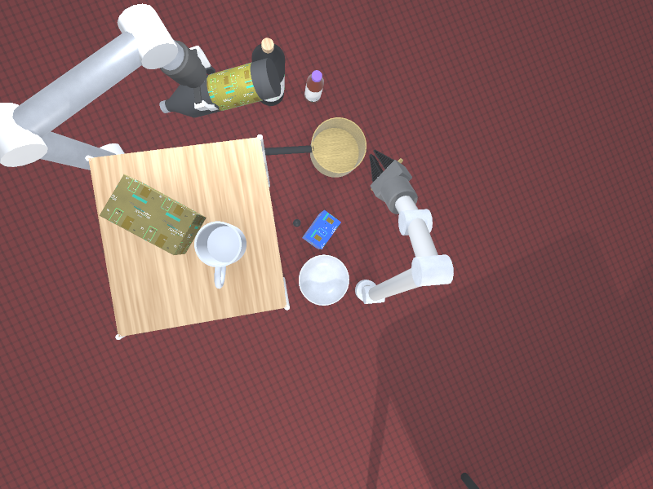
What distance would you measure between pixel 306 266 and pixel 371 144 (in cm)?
45.9

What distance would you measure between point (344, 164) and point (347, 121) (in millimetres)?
139

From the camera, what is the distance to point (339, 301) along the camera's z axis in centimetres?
130.3

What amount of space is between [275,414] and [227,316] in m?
0.729

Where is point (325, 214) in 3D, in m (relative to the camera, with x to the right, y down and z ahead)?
(-0.004, -0.086, 1.146)

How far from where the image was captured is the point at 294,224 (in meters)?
1.264

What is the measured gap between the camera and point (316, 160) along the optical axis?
1.205 meters

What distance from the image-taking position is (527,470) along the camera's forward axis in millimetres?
1383

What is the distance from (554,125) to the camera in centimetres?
139.3

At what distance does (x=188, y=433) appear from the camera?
49.06 inches

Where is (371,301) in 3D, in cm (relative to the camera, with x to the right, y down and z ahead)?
(13.5, 16.9, 117.7)

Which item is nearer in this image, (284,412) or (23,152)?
(23,152)

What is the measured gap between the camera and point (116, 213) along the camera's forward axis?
1.938 ft

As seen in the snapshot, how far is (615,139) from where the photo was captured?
1.421 meters

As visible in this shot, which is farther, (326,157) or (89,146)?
(326,157)

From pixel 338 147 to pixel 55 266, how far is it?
3.113 ft

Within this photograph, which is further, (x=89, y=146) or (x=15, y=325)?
(x=15, y=325)
